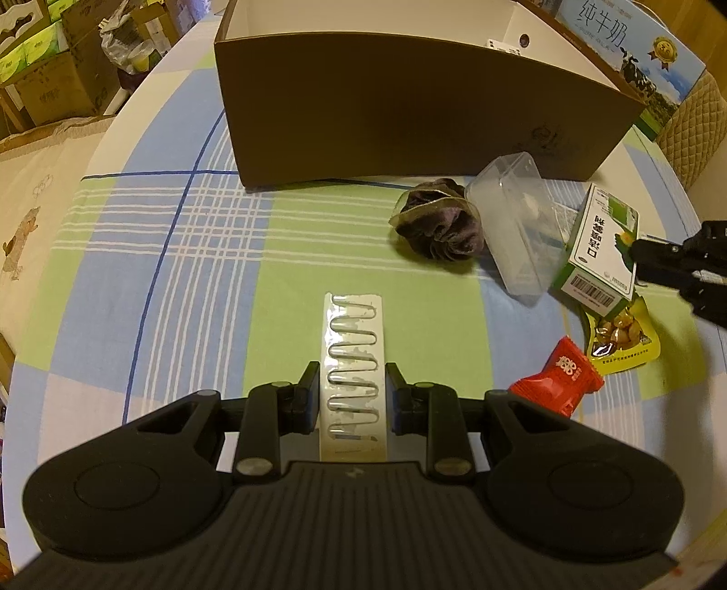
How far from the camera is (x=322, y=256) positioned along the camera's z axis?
21.7 centimetres

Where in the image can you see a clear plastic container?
(513, 218)

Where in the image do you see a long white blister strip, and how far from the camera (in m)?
(355, 363), 0.132 m

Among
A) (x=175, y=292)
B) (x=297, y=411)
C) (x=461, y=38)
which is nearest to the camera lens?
(x=297, y=411)

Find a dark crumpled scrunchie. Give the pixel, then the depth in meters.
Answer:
(435,223), 0.186 meters

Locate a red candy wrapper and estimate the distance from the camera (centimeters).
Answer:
(559, 376), 17.1 centimeters

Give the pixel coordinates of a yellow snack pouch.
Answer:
[623, 336]

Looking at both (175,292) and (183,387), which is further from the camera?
(175,292)

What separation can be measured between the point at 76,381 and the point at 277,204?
18.8 centimetres

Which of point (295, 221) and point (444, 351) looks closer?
point (444, 351)

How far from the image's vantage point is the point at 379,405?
0.125 metres

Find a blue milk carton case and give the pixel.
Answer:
(636, 54)

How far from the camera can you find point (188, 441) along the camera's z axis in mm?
65

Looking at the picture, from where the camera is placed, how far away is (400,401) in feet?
0.341

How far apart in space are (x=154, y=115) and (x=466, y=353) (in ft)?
1.142

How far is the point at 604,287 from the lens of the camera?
0.181 m

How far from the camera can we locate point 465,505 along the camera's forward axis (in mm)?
48

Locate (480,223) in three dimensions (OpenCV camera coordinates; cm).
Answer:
(7.5, -3.8, 19.1)

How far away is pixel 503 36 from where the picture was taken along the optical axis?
337 millimetres

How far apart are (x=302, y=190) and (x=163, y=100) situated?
21.0 centimetres

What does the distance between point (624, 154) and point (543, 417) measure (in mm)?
469

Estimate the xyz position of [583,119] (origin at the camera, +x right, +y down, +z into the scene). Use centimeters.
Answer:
(18.3, -13.6, 20.1)

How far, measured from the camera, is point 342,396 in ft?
0.413
